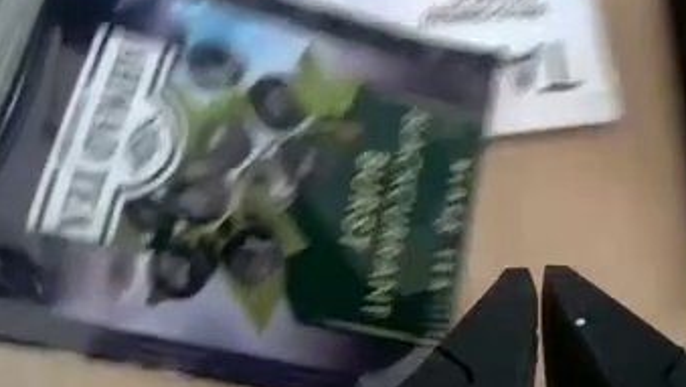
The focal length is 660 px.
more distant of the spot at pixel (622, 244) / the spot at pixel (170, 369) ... The spot at pixel (622, 244).
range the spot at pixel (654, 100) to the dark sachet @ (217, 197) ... 0.09 m.
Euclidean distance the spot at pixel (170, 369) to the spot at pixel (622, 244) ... 0.08 m.
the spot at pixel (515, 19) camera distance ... 0.13 m.
